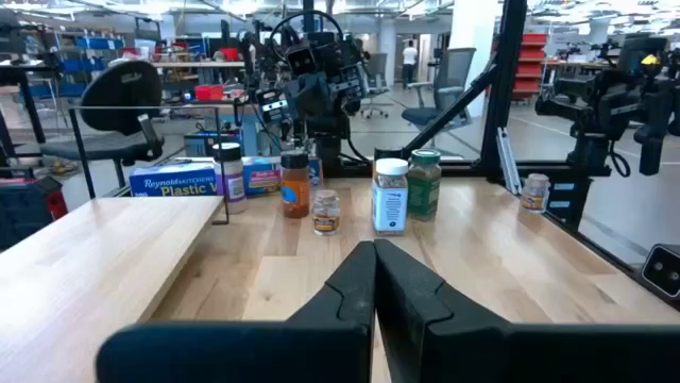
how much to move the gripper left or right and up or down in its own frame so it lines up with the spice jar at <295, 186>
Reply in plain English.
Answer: Aligning the claw with the spice jar at <295, 186> in the gripper's frame takes 8.6 cm to the left and 12.0 cm down.
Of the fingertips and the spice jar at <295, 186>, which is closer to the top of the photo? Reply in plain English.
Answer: The spice jar at <295, 186> is nearer the top of the photo than the fingertips.
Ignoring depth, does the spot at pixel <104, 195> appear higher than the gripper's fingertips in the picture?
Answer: Yes.
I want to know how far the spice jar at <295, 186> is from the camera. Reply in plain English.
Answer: The distance from the camera to the spice jar at <295, 186> comes out to 54.8 cm.
